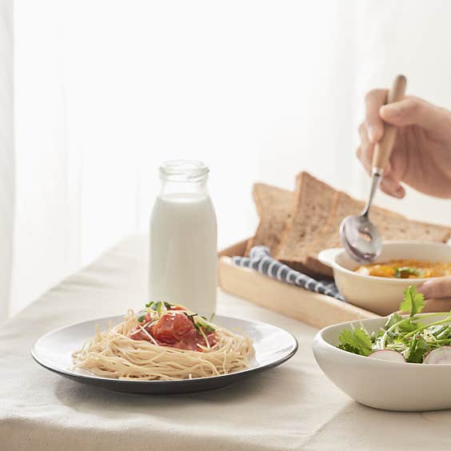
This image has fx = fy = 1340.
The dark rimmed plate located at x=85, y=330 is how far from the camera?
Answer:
Around 1.18 m.
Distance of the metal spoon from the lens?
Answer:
Around 1.41 m.
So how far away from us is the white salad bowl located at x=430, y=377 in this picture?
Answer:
Around 1.00 m.
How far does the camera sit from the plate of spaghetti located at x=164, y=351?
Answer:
Around 1.08 m.
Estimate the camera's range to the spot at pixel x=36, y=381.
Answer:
Around 1.10 m.
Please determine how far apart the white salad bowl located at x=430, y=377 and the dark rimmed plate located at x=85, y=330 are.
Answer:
Around 0.35 m.
